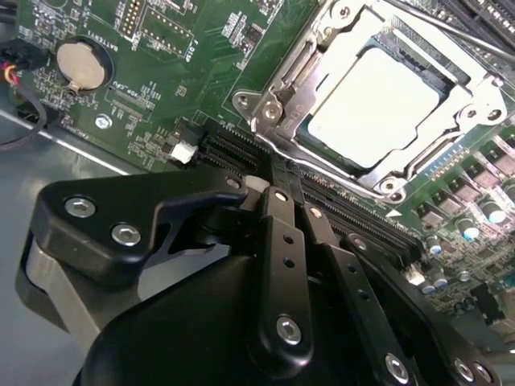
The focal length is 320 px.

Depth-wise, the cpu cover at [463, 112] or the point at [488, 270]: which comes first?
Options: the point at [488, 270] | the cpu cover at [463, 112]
the cpu cover at [463, 112]
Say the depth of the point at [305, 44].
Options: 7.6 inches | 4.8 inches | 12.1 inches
4.8 inches
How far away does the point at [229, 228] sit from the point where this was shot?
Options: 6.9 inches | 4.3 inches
4.3 inches
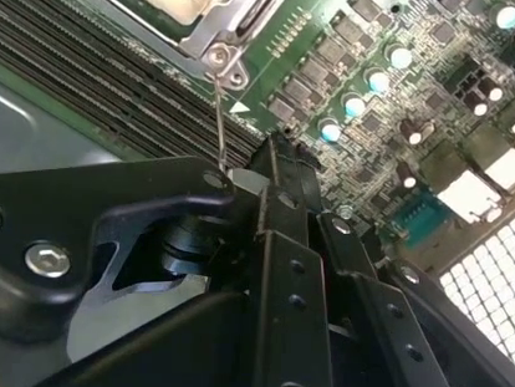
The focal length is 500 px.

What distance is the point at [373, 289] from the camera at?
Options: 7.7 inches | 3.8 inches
3.8 inches
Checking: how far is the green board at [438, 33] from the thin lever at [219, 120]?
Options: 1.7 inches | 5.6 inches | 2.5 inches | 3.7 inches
3.7 inches
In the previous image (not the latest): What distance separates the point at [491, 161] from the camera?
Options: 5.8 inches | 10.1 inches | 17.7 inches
5.8 inches
